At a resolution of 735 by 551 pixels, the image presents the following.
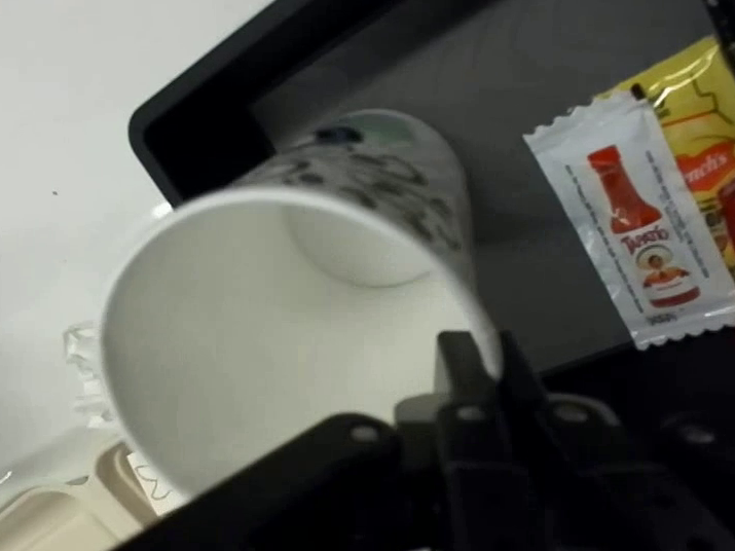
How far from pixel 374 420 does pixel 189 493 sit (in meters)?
0.07

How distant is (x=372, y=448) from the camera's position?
0.12 meters

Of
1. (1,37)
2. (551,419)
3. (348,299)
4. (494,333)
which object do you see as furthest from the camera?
(1,37)

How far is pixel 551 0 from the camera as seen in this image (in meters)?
0.22

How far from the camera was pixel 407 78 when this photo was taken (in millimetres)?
243

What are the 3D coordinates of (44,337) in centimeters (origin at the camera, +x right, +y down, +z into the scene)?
(-15.3, 2.9, 34.9)

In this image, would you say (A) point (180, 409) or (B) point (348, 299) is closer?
(A) point (180, 409)

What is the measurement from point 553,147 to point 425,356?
3.00 inches

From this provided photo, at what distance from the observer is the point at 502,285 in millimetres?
268

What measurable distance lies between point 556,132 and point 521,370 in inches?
4.31

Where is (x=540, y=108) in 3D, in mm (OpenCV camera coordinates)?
(53, -51, 236)

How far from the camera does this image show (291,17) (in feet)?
0.66

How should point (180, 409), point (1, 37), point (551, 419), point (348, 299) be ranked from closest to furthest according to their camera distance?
point (551, 419) < point (180, 409) < point (348, 299) < point (1, 37)

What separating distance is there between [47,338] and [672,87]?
28.3 cm

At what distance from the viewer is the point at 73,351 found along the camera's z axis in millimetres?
309

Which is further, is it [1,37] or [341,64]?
[1,37]

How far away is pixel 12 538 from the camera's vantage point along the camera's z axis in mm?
392

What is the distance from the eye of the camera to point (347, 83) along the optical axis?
0.25 metres

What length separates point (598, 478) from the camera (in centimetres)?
10.3

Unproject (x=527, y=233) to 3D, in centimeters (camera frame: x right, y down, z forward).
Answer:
(5.3, -1.4, 25.6)

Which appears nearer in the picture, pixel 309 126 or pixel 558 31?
pixel 558 31

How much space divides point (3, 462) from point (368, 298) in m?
0.27

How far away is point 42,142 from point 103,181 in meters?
0.03
